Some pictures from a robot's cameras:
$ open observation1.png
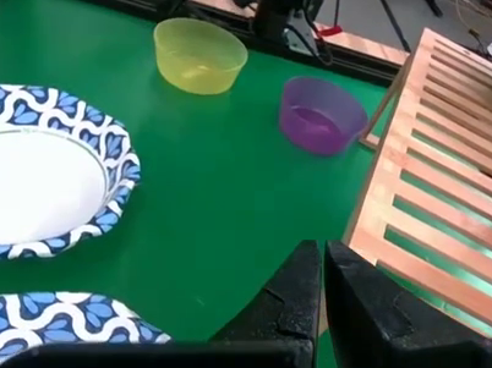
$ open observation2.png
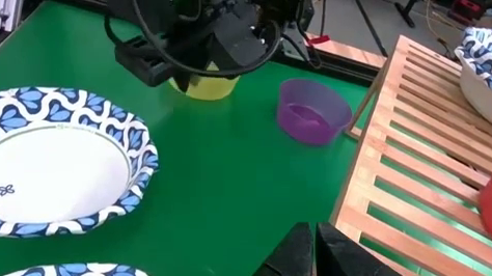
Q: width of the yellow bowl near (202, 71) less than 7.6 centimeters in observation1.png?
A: No
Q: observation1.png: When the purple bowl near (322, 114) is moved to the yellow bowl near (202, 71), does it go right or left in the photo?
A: Left
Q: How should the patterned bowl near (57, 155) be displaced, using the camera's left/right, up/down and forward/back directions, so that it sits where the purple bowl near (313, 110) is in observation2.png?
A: 27.8 centimeters to the right, then 9.3 centimeters up, then 21.5 centimeters forward
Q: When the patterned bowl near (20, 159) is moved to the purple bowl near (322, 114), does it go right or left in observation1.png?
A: Right
